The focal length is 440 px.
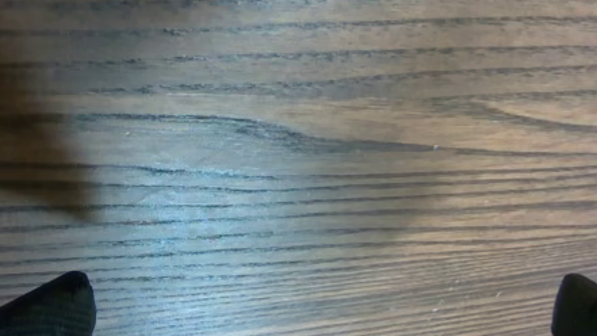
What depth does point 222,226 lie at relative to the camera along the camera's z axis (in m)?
0.121

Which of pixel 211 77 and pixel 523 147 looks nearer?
pixel 211 77

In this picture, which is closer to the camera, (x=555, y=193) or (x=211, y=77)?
(x=211, y=77)

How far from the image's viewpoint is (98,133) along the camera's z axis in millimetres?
99

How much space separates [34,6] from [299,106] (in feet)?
0.189

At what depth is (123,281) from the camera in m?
0.123

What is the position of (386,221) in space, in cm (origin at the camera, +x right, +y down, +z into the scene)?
(2.7, 1.6, 13.6)

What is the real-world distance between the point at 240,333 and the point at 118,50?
98 mm

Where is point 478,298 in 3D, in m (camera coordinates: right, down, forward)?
(0.071, 0.051, 0.172)

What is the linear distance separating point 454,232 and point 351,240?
0.038 m

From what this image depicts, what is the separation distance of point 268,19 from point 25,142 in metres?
0.059

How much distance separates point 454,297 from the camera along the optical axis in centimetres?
16.7

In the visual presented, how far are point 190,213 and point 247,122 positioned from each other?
29mm

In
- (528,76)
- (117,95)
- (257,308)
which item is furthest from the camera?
(257,308)

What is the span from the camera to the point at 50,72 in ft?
0.293

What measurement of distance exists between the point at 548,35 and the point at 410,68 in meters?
0.041

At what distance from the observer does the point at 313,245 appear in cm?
13.4

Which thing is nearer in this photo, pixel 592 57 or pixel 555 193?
pixel 592 57

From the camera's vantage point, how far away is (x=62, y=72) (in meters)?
0.090

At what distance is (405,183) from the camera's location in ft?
0.425

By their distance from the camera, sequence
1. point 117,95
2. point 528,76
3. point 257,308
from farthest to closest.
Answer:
point 257,308 > point 528,76 > point 117,95

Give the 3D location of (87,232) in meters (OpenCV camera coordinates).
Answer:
(-0.052, 0.016, 0.112)

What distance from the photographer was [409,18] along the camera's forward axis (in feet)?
0.332
